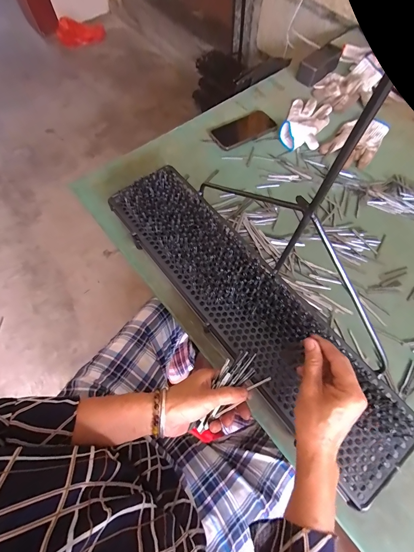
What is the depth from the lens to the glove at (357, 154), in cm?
66.6
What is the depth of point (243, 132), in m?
0.68
